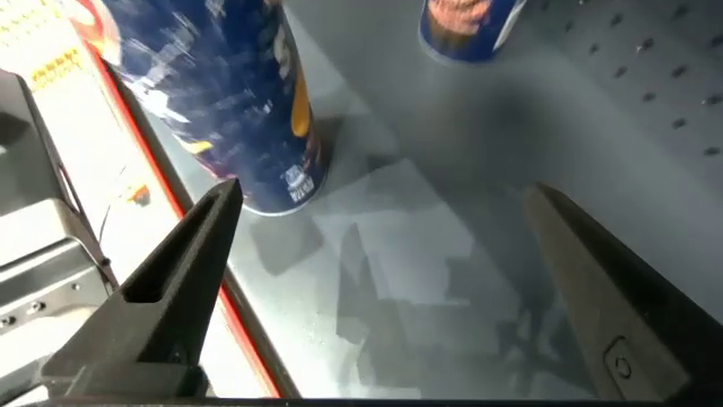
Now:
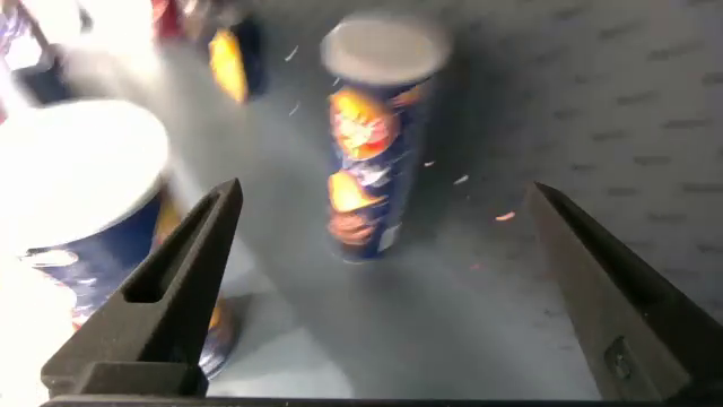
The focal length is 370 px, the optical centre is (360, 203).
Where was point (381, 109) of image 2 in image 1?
out of view
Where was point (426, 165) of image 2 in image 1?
out of view
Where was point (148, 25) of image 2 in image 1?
out of view
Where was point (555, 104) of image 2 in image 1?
out of view
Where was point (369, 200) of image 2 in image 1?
out of view
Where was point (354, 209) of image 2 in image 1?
out of view
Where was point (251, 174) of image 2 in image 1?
out of view
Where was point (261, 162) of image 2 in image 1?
out of view
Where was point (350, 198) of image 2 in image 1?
out of view
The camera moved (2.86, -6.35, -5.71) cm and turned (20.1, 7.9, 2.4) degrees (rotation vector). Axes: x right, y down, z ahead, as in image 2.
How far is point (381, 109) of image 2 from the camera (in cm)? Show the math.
Same point in image 1: out of view, so can't triangulate
Depth by eye ≈ 22.5 cm
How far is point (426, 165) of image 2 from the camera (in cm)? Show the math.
Same point in image 1: out of view, so can't triangulate
Depth by eye ≈ 35.0 cm
